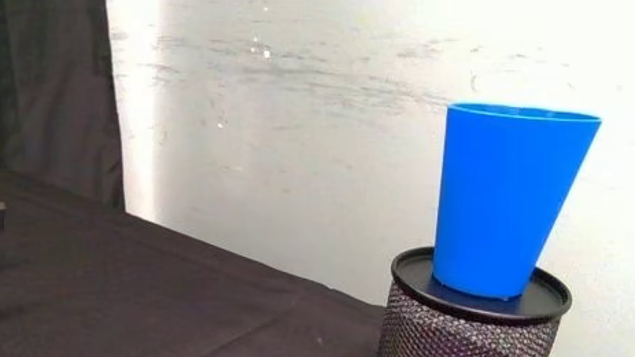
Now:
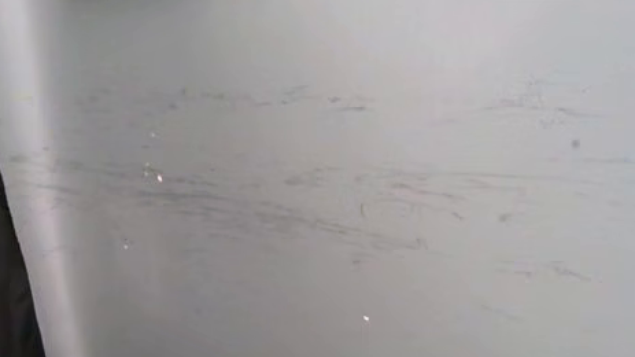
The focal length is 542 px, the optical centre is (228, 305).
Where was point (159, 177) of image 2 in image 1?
[266, 53]
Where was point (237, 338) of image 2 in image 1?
[323, 216]
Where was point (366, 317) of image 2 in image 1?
hidden
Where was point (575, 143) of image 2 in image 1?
out of view
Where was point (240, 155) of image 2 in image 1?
[355, 28]
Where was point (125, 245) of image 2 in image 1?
[220, 123]
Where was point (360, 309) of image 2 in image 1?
hidden
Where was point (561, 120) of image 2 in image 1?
out of view
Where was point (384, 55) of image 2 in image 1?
out of view
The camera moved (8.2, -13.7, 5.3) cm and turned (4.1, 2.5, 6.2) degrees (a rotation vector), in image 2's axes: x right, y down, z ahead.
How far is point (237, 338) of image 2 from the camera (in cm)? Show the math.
In image 1: (323, 216)
Lens distortion: small
Corrected for the turn = (323, 216) rotated by (-4.1, -2.5, -6.2) degrees = (290, 248)
Disparity in y = 248 - 338 = -90 px
Pixels from centre = 248 - 305 = -57 px
Depth = (focal length * move down - pixels from centre * move ahead) / disparity = (542 * (-13.7) - (-57) * 5.3) / (-90) = (-7425.4 - (-302.1)) / (-90) = -7123.3 / (-90) = 79.1 cm
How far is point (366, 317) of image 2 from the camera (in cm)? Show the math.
In image 1: hidden, so can't triangulate
Estimated depth: about 64.2 cm
